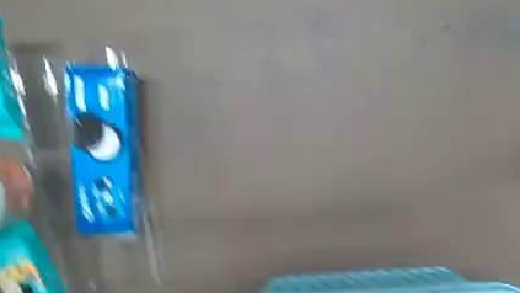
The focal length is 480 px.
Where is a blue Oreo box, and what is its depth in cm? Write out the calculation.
Location: (102, 94)
Edge pixels: (101, 65), (104, 235)
Size in the image = sqrt((104 - 101)^2 + (235 - 65)^2) = 170 px
True size ≈ 17.9 cm
Depth = focal length * true size / size in the image = 480 * 17.9 / 170 = 50.5 cm
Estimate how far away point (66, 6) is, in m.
0.549
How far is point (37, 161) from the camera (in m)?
0.580
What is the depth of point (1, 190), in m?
0.431
